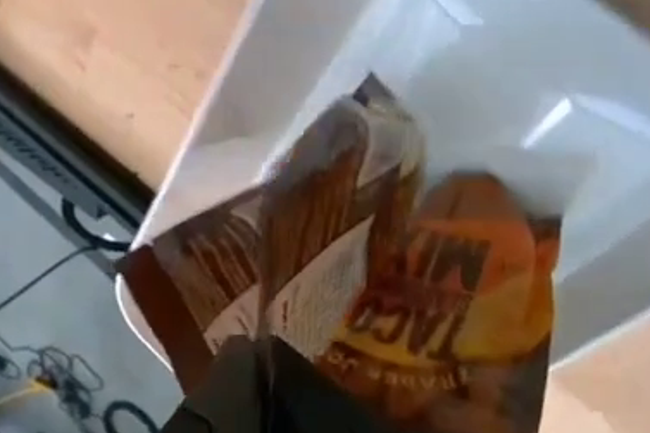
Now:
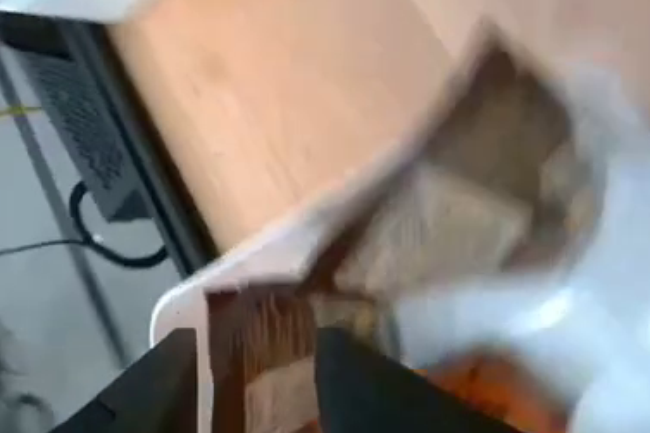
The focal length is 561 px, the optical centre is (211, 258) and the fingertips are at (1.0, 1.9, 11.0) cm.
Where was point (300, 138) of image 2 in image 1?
[188, 61]
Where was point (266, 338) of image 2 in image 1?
[208, 272]
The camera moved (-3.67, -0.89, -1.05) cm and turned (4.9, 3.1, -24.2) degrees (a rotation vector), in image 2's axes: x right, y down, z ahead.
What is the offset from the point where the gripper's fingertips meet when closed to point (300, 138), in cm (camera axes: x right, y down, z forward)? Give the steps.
In image 1: (188, 61)
Lens distortion: small
Without the rotation = (188, 61) rotated by (-4.9, -3.1, 24.2) degrees = (230, 114)
Disparity in x = 230 - 300 = -70 px
Pixels from centre = 230 - 211 = 19 px
Depth = (focal length · move right - pixels from centre · move ahead) / disparity = (561 · (-3.67) - 19 · (-1.05)) / (-70) = (-2058.87 - (-19.95)) / (-70) = -2038.92 / (-70) = 29.1 cm
Right of the camera = (x - centre x) · depth / focal length = (300 - 211) · 29.1 / 561 = 4.6 cm
Down from the camera = (y - centre y) · depth / focal length = (138 - 258) · 29.1 / 561 = -6.2 cm
Offset = (right, down, depth) - fingertips = (4.6, -6.2, 29.1) - (1.0, 1.9, 11.0) = (3.6, -8.1, 18.1) cm
Between the fingers? no
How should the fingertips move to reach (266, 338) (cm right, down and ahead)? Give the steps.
In image 1: (208, 272)
Lens distortion: small
Without the rotation = (208, 272) rotated by (-4.9, -3.1, 24.2) degrees = (163, 310)
Disparity in x = 163 - 266 = -103 px
Pixels from centre = 163 - 211 = -48 px
Depth = (focal length · move right - pixels from centre · move ahead) / disparity = (561 · (-3.67) - (-48) · (-1.05)) / (-103) = (-2058.87 - 50.4) / (-103) = -2109.27 / (-103) = 20.5 cm
Right of the camera = (x - centre x) · depth / focal length = (266 - 211) · 20.5 / 561 = 2.0 cm
Down from the camera = (y - centre y) · depth / focal length = (338 - 258) · 20.5 / 561 = 2.9 cm
Offset = (right, down, depth) - fingertips = (2.0, 2.9, 20.5) - (1.0, 1.9, 11.0) = (1.0, 1.0, 9.5) cm
Between the fingers? no
